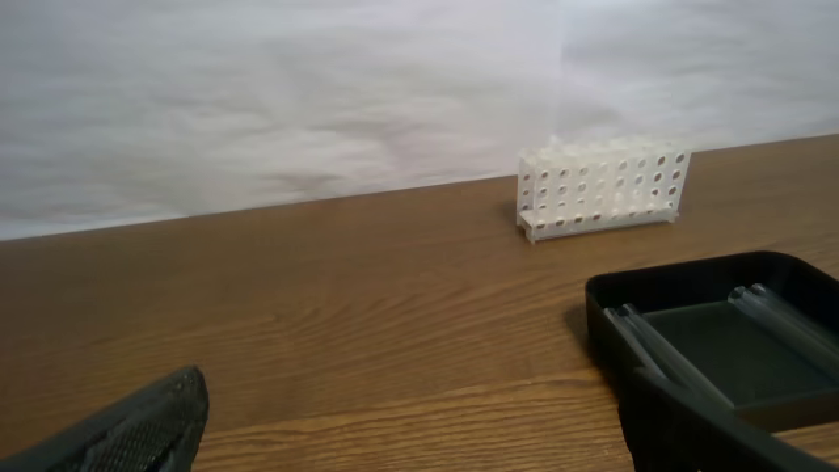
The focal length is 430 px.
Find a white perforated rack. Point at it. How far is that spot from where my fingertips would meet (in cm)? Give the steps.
Where the fingertips would meet: pixel (412, 393), depth ≈ 9.7 cm
White perforated rack: pixel (598, 185), depth ≈ 46.6 cm
Forward = object depth - fingertip depth = 46.6 - 9.7 = 36.9 cm
Right of the fingertips ≈ 20.5 cm
Down from the fingertips ≈ -9.2 cm
Straight-line distance = √(forward² + right² + down²) = √(36.9² + 20.5² + (-9.2)²) = 43.2 cm
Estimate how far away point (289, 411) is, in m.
0.304
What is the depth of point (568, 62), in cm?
58.0
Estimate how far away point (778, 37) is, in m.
0.599
